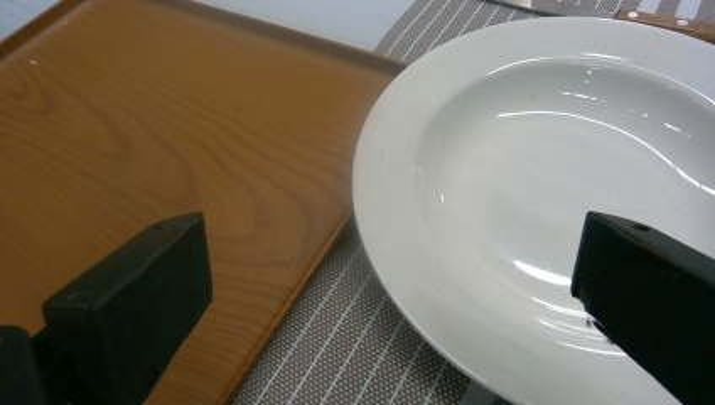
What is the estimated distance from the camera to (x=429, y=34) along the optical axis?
275mm

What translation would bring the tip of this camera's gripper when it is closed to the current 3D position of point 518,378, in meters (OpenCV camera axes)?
(0.049, 0.056, 0.018)

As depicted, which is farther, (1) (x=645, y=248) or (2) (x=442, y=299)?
(2) (x=442, y=299)

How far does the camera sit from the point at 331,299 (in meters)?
0.18

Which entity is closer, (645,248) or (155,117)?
(645,248)

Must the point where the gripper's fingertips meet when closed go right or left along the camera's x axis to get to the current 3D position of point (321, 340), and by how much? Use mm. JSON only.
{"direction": "left", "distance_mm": 26}

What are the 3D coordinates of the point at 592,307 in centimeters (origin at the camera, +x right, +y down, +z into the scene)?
(5.4, 2.4, 8.4)

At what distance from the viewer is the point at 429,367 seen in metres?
0.16

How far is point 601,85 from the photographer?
203mm

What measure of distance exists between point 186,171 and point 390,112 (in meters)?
0.14

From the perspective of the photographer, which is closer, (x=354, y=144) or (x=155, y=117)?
(x=354, y=144)

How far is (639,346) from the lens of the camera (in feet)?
0.24

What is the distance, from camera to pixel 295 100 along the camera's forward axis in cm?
25.5

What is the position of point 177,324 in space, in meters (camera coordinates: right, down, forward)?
(-0.037, 0.025, 0.075)

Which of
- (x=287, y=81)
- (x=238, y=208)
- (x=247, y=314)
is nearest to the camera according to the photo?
(x=247, y=314)

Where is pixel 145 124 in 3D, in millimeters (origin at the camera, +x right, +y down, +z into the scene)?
(-153, -57, 265)

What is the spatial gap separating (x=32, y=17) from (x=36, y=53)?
7.1cm

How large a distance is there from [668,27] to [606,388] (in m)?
0.23

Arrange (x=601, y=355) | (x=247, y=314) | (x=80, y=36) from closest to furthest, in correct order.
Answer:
(x=601, y=355), (x=247, y=314), (x=80, y=36)

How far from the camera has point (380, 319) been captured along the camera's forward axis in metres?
0.18

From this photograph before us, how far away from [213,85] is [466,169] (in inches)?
7.73

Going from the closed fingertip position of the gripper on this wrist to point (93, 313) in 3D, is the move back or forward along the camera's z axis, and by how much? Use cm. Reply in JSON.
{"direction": "back", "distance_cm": 5.8}

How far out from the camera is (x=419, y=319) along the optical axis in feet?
0.47

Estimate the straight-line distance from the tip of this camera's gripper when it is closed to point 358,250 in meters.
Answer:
0.09

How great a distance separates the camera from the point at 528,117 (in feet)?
0.70

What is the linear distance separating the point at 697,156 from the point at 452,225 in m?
0.13
